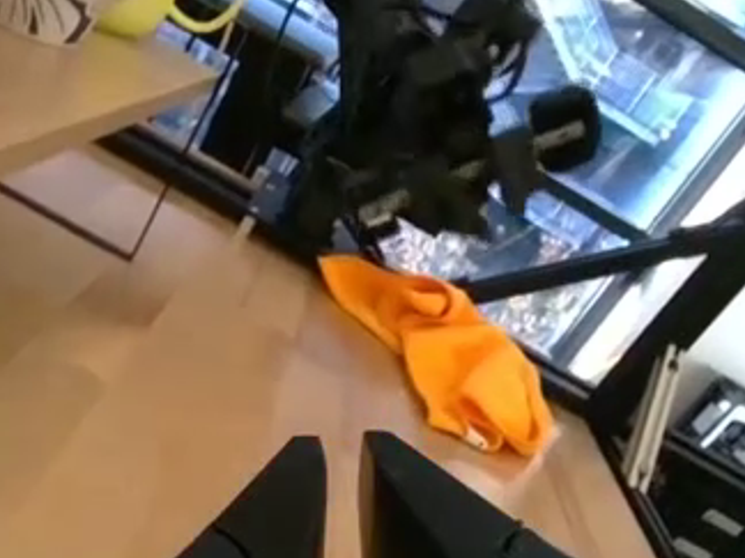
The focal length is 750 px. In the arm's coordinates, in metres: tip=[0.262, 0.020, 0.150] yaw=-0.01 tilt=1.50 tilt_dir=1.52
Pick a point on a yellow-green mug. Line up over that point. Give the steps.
Yellow-green mug: pixel (132, 21)
Spot straight below the gripper: below the picture
Error right in the picture ≈ -0.104 m
Error up in the picture ≈ 0.352 m
Picture right, in the arm's axes = (cos(yaw), sin(yaw)) = (cos(-0.01), sin(-0.01)) = (1.000, -0.010)
Picture up, in the arm's axes = (-sin(yaw), cos(yaw)) = (0.010, 1.000)
Move = error right × picture right + error up × picture up = -0.104 × (1.000, -0.010) + 0.352 × (0.010, 1.000) = (-0.100, 0.353) m
Target = tip + move = (0.262, 0.020) + (-0.100, 0.353) = (0.162, 0.373) m
Length of the move = √((-0.100)² + 0.353²) = 0.367 m
Already lined up (within 0.02 m)? 0.367 ≥ 0.02, so no
